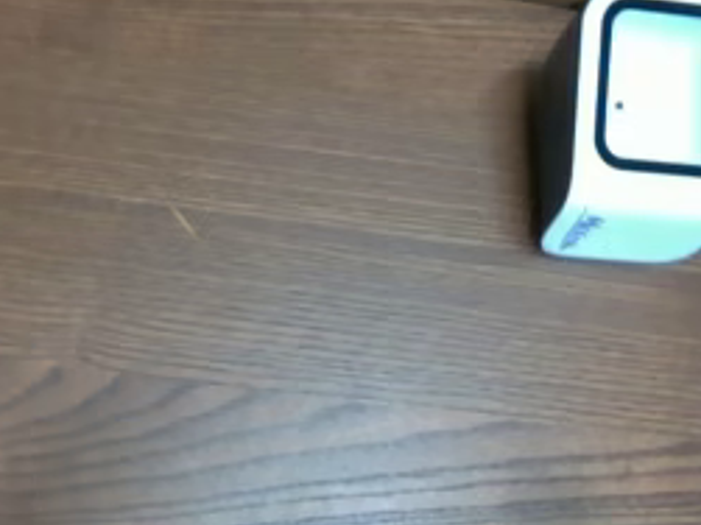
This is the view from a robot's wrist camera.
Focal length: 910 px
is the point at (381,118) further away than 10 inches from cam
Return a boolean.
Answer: true
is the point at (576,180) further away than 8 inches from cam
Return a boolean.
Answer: true
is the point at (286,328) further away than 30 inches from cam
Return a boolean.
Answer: false
